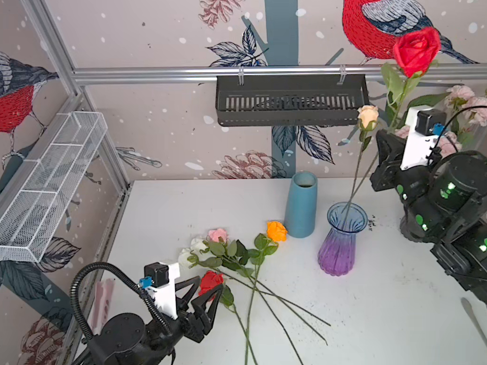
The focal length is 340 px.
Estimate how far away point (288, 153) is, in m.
1.221
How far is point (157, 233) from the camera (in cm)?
109.5
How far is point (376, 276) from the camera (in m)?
1.000
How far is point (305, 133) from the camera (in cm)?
116.5
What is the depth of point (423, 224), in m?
0.503
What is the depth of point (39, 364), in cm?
82.6
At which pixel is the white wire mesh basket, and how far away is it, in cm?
(21, 239), 70.2 cm
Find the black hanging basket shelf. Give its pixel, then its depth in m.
(276, 98), 1.103 m
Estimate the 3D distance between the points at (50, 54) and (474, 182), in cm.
102.5
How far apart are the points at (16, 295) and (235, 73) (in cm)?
76.3
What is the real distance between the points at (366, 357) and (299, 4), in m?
0.905
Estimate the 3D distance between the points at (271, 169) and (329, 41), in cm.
47.9
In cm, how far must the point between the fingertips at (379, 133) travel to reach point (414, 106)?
11.0
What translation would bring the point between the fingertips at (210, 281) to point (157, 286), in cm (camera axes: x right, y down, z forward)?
-6.2, -1.7, -11.7
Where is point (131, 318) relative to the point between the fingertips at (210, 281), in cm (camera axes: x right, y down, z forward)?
-8.1, 1.6, -16.9
